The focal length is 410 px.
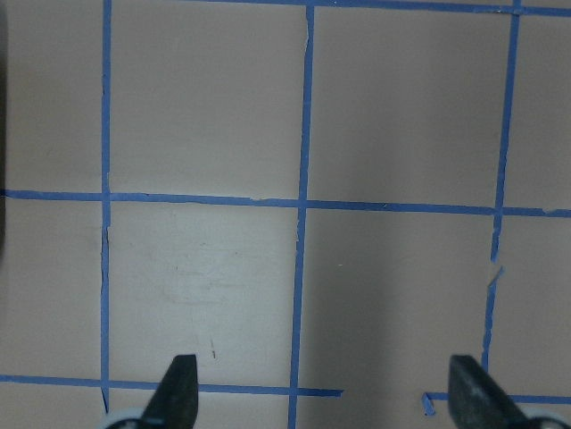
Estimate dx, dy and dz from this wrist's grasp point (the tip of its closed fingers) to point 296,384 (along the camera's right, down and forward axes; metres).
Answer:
(-0.001, 0.157, 0.367)

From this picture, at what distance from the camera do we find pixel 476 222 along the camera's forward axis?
1.670ft

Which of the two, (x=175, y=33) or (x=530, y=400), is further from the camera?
(x=530, y=400)

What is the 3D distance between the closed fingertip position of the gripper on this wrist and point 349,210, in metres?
0.359

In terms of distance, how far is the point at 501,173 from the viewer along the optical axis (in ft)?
1.653

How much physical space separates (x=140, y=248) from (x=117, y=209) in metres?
0.056

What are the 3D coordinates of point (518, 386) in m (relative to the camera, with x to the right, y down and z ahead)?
(0.296, 0.218, 0.528)

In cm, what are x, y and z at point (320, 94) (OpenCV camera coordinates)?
(3.9, -14.6, 49.6)

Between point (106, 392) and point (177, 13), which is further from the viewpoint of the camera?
point (106, 392)

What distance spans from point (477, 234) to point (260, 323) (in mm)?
291

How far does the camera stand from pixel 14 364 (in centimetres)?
52.4

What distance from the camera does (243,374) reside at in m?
0.526

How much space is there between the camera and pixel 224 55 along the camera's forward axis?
492 millimetres

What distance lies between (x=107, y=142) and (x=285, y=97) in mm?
222

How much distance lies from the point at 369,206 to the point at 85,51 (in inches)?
15.28

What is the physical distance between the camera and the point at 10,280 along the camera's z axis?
0.515 metres

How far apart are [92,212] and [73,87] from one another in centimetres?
15.1

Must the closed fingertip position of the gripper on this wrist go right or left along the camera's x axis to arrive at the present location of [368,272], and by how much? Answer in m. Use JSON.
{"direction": "right", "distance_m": 0.087}

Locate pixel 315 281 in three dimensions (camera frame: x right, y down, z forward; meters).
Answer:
(0.034, 0.082, 0.516)

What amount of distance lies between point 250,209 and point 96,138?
8.02 inches

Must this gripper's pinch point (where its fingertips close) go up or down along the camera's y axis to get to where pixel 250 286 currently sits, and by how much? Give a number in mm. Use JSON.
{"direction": "down", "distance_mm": 30}

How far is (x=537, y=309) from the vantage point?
519mm

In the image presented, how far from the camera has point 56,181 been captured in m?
0.505

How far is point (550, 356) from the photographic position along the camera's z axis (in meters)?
0.525
